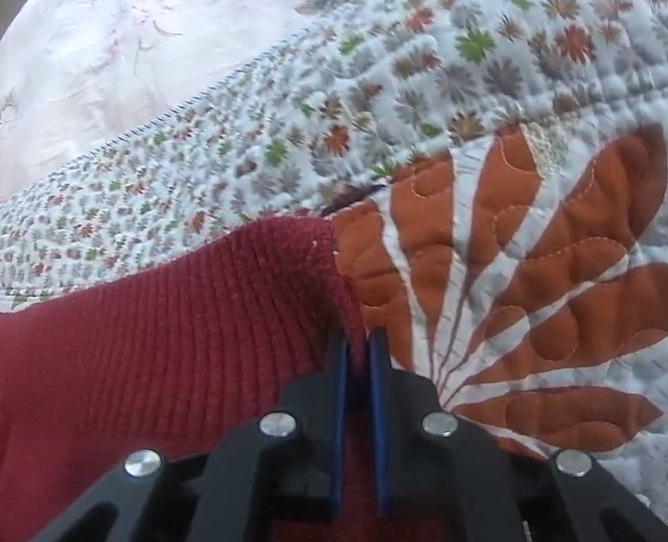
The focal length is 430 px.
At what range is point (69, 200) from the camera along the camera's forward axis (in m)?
0.322

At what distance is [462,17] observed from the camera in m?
0.130

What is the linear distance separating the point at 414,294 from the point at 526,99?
72 mm

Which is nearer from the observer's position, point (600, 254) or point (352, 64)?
point (600, 254)

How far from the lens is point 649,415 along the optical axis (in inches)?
4.24

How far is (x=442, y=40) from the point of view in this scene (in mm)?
135

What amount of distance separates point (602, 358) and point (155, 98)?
554 mm

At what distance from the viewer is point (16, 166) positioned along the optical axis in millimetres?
722

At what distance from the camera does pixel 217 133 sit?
25.6 centimetres

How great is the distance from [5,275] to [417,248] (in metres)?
0.377

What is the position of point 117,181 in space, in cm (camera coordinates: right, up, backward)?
(-17.6, 6.9, -31.2)

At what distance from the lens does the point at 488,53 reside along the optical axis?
12.6 cm

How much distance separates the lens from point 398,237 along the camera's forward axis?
0.449 ft

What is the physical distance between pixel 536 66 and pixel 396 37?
0.058 metres

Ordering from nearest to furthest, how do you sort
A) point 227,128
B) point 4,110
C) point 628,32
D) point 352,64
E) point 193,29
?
point 628,32 → point 352,64 → point 227,128 → point 193,29 → point 4,110

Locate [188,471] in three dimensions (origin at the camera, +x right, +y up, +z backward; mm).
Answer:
(-26, -36, -67)

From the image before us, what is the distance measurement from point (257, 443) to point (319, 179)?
12.2 centimetres

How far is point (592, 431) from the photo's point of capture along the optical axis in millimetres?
118

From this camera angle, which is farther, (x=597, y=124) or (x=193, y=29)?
(x=193, y=29)

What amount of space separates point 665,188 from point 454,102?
0.076 m

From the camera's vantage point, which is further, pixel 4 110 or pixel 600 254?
pixel 4 110

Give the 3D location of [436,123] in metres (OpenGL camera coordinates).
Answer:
(0.035, 0.050, -0.137)

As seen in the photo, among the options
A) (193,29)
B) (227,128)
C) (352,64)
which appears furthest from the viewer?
(193,29)
